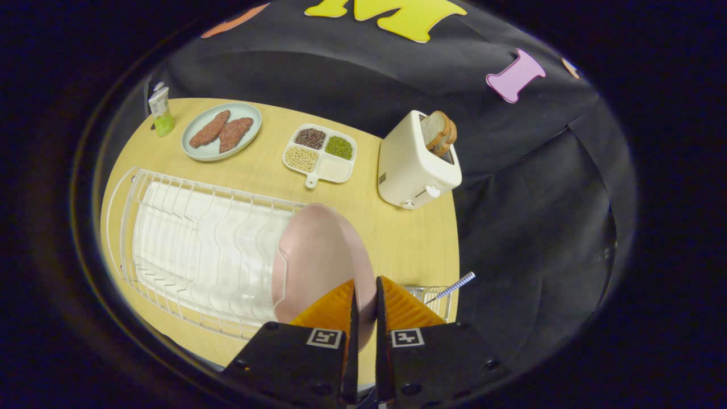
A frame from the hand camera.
Input: Hey, which is nearer the camera, the spot at pixel <485, 120> or the spot at pixel <253, 168>?
Output: spot at pixel <253, 168>
Input: Give the range difference of the spot at pixel <293, 92> relative to the spot at pixel <278, 183>. (Unit: millimeters) Digits only.
Output: 74
Input: Compute the depth of the spot at pixel <227, 281> in camera coordinates. (Unit: millimeters) Digits only.
Output: 217
